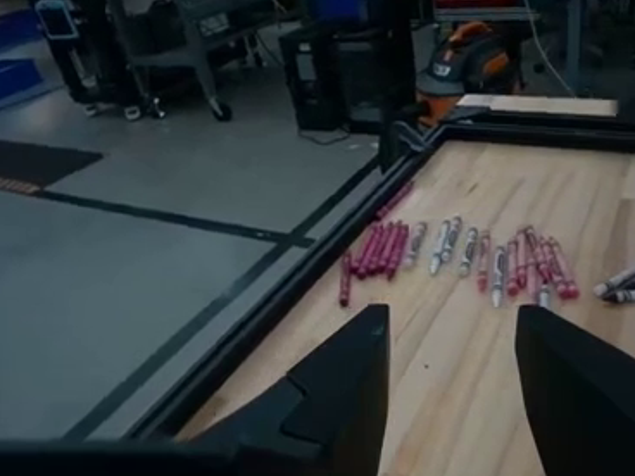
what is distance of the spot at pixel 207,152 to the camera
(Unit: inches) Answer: around 127.7 in
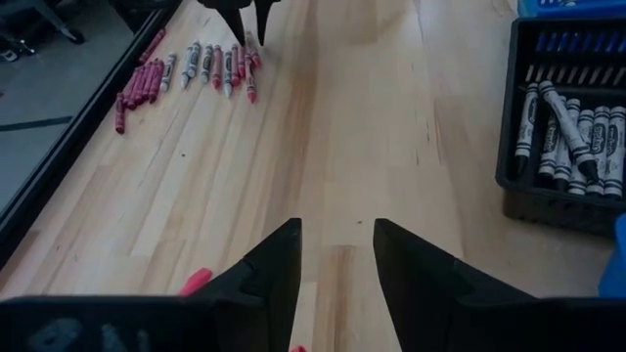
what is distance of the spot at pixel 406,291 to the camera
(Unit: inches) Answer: around 3.2 in
